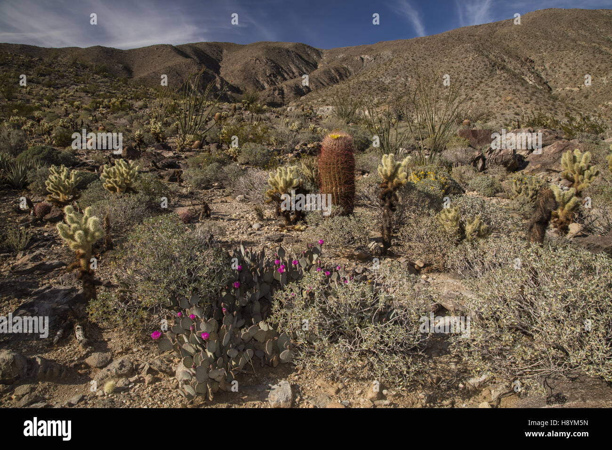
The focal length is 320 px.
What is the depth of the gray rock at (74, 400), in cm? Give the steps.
Edges: (66, 404), (85, 396)
Physical size ≈ 16.9 cm
Apparent size = √((85 − 66)² + (404 − 396)²) = 21 px
Distance = focal length × physical size ÷ apparent size = 320 × 16.9 ÷ 21 = 257.5 cm
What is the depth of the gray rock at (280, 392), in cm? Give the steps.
Edges: (283, 380), (283, 408)
Physical size ≈ 23.2 cm
Apparent size = 408 − 380 = 28 px
Distance = focal length × physical size ÷ apparent size = 320 × 23.2 ÷ 28 = 265.1 cm
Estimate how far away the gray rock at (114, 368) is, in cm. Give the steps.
Edges: (94, 377), (135, 368)
Physical size ≈ 38.8 cm
Apparent size = √((135 − 94)² + (377 − 368)²) = 42 px
Distance = focal length × physical size ÷ apparent size = 320 × 38.8 ÷ 42 = 295.6 cm
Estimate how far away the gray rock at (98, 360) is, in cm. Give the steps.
Edges: (84, 360), (111, 360)
Physical size ≈ 26.6 cm
Apparent size = 111 − 84 = 27 px
Distance = focal length × physical size ÷ apparent size = 320 × 26.6 ÷ 27 = 315.3 cm
